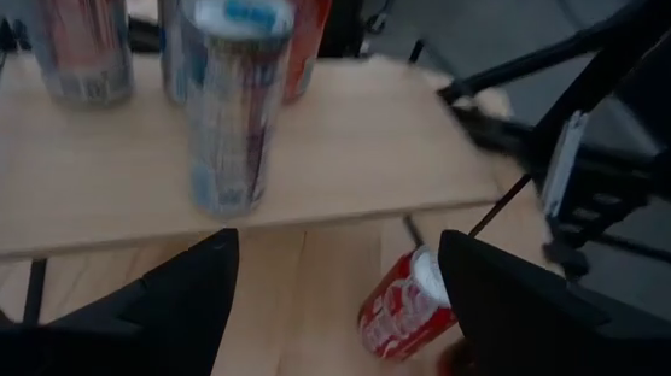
how to center the jaws on the slim can near x=234, y=95? left or right, up or down, how much
I need it in inches.
Answer: left by 1.9, up by 1.1
Approach-axis distance from fingertips to the slim can near x=234, y=95, please. I need it in inches. Leave out the unit.
Answer: 4.2
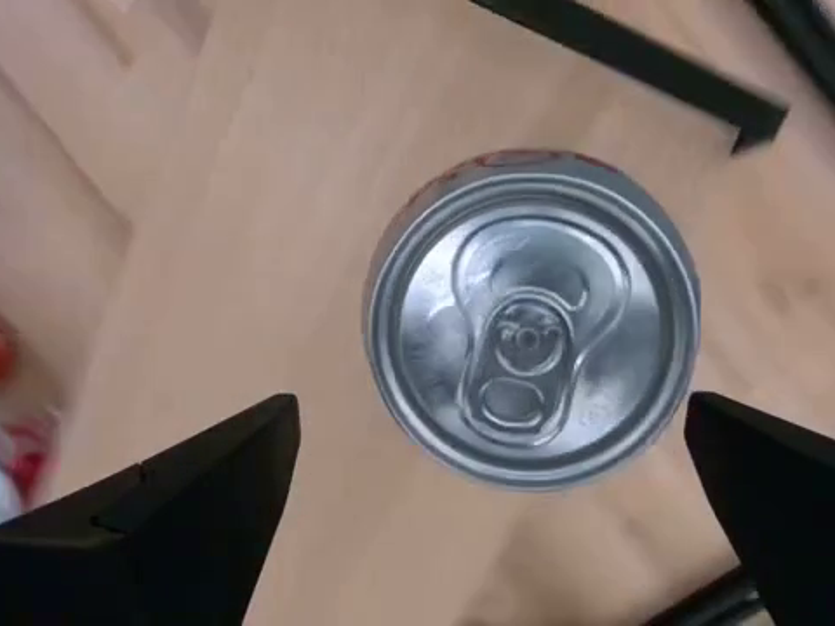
how to center the jaws on the can near x=536, y=317? left or right, up or down, how much
I need it in inches.
Answer: right by 0.3, up by 0.6
Approach-axis distance from fingertips to the can near x=536, y=317, please. I need it in inches. Leave out the unit.
Answer: 0.5
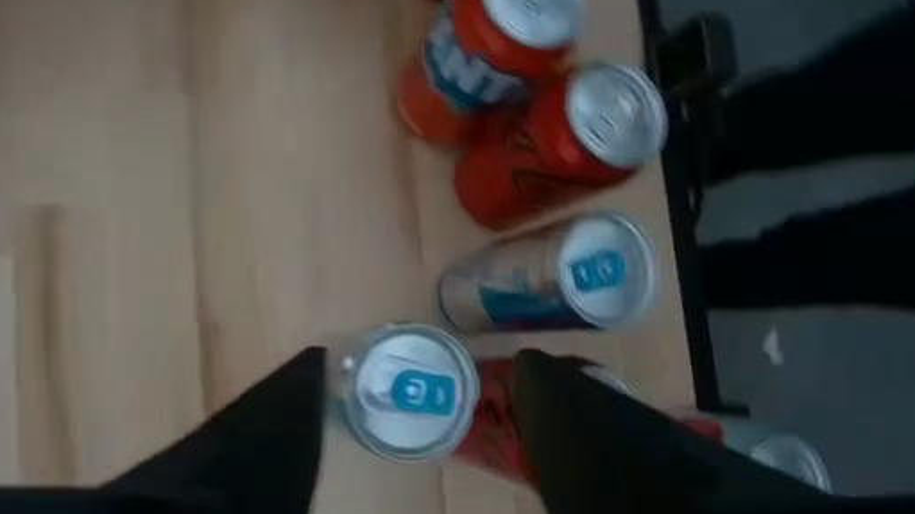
Approach-axis distance from fingertips to the blue-topped can near x=407, y=389, please. I need it in inches. Leave out the unit.
Answer: 3.7
